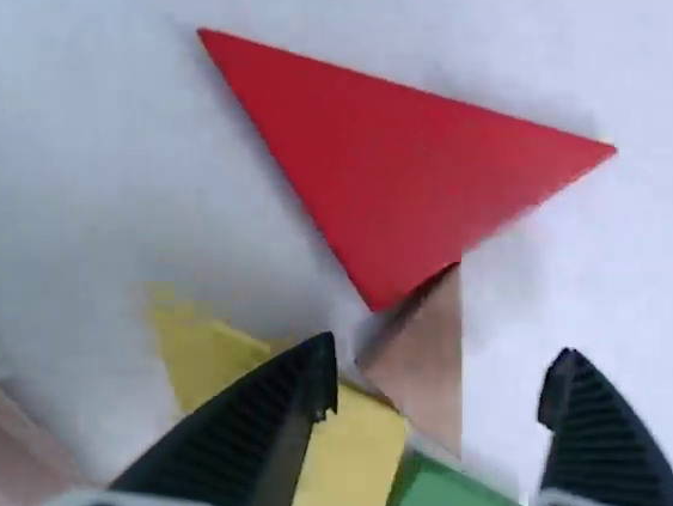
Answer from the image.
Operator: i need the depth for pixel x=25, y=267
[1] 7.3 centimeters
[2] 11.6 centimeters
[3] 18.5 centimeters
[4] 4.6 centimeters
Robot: 2
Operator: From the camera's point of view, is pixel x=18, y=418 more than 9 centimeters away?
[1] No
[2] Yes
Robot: 2
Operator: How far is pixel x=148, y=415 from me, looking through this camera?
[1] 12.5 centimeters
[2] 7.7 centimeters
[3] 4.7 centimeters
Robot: 1
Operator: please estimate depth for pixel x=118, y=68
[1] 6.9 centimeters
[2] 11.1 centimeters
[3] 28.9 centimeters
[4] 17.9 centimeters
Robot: 2
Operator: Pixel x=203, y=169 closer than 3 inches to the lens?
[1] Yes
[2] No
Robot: 2
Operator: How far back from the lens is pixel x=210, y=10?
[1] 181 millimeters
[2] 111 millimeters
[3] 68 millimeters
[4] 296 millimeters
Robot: 2
